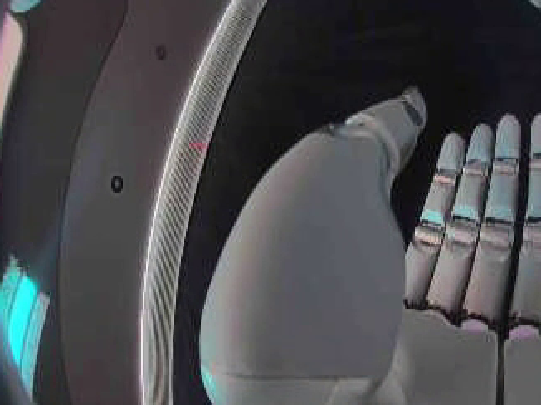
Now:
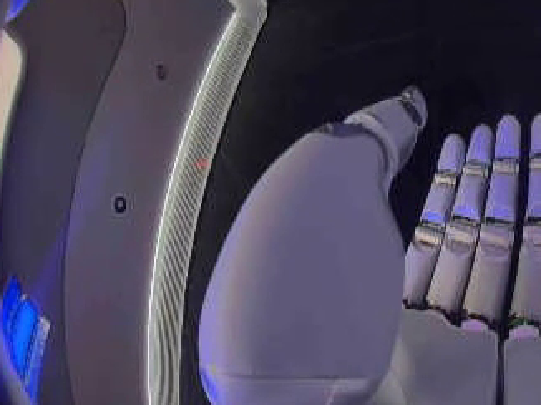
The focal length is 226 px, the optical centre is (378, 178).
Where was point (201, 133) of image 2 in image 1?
[199, 115]
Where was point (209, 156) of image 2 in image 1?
[206, 138]
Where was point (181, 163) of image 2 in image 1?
[178, 144]
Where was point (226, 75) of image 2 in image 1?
[225, 58]
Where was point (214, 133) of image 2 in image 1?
[212, 115]
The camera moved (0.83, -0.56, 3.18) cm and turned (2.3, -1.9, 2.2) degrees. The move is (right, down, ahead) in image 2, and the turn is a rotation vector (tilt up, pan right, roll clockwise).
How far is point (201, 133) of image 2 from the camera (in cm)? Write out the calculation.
Same point in image 1: (199, 115)
Lens distortion: too large to triangulate
Depth ≈ 108.4 cm
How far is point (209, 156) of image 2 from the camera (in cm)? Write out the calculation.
Same point in image 1: (206, 138)
Lens distortion: too large to triangulate
Depth ≈ 111.7 cm
